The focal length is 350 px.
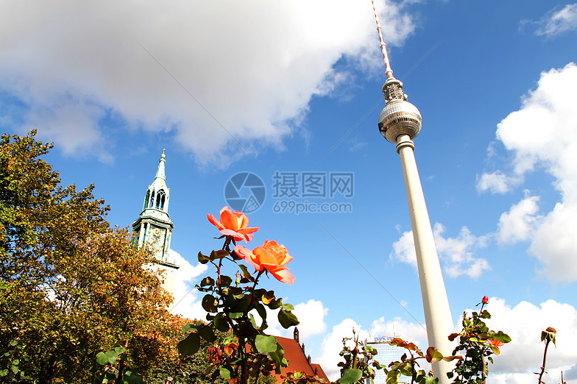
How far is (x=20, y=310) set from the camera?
1456 centimetres

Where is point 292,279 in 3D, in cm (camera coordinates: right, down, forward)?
(2, 33, 134)

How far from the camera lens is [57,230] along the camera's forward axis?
16.3m

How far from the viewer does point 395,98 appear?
4393 centimetres

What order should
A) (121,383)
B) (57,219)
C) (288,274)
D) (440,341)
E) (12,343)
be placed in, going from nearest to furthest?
1. (288,274)
2. (121,383)
3. (12,343)
4. (57,219)
5. (440,341)

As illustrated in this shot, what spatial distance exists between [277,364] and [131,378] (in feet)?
2.40

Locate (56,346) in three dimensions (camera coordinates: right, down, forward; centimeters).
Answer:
(-934, 621, 1416)

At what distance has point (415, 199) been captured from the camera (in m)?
34.4

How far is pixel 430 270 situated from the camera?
3142cm

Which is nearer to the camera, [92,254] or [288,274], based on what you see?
[288,274]

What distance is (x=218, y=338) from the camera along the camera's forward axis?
6.73 feet

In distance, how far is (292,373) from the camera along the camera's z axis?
7.38 feet

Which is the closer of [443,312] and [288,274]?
[288,274]

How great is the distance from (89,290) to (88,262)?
4.54 ft

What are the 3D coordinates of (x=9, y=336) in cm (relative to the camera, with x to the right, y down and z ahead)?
(-1142, 592, 1440)

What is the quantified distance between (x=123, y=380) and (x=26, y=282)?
17566mm

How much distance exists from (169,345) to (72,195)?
29.6 ft

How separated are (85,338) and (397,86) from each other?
140 feet

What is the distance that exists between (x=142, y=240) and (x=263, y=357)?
49.9 metres

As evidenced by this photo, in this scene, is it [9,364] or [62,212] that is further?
[62,212]

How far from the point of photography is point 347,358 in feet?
6.70

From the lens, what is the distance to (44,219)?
16536mm

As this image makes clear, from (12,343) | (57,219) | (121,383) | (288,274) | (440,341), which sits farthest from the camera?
(440,341)
